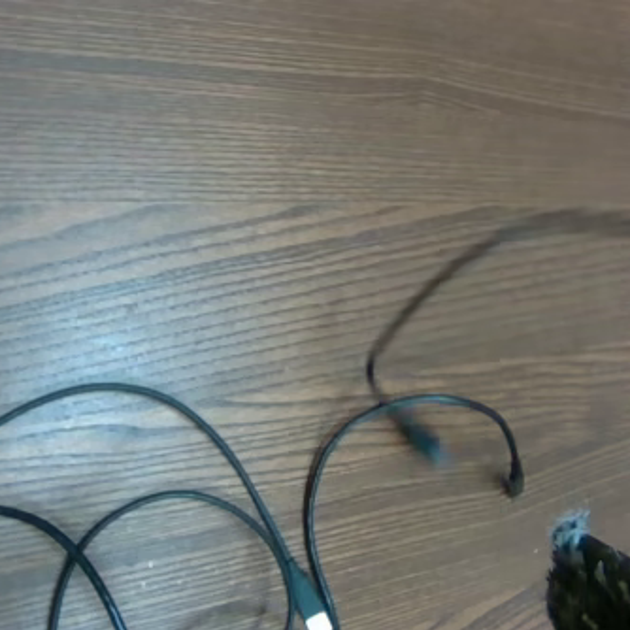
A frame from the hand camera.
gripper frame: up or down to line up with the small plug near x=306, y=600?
down
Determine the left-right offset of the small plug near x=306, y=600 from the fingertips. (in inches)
1.1 inches to the right
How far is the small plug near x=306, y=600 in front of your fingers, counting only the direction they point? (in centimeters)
18.9 centimeters
